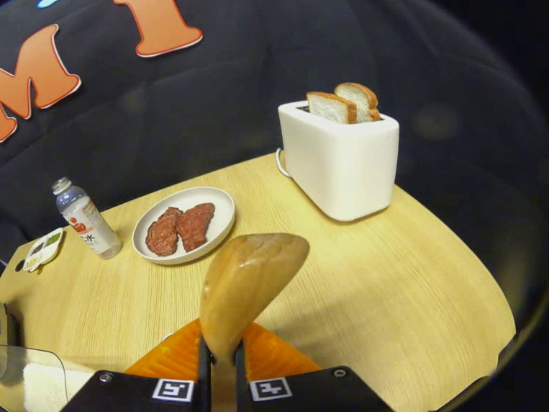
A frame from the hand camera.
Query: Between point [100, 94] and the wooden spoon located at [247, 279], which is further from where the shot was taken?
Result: point [100, 94]
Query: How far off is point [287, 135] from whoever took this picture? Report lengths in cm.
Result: about 38.9 cm
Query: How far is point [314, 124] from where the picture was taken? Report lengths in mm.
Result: about 279 mm
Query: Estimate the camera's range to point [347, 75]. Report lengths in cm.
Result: about 55.4 cm
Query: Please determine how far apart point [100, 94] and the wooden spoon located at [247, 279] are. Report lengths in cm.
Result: about 59.8 cm
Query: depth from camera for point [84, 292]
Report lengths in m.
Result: about 0.278 m
